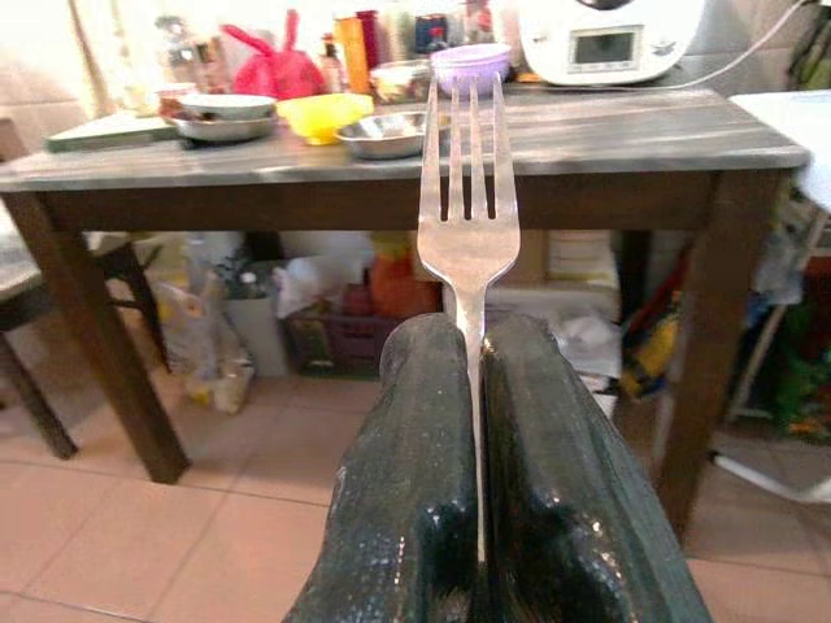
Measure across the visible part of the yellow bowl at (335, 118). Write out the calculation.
Physical size ~ 11.6 cm
Edge pixels: (290, 124), (370, 114)
Size in the image = sqrt((370 - 290)**2 + (124 - 114)**2) = 81 px
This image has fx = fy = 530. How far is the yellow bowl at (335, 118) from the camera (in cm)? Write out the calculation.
Depth = focal length * physical size / size in the image = 530 * 11.6 / 81 = 75.9 cm
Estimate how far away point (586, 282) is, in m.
1.177
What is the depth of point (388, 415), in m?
0.068
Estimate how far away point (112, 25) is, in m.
1.291
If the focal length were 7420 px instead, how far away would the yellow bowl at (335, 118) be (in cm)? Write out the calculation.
Depth = focal length * physical size / size in the image = 7420 * 11.6 / 81 = 1062.6 cm
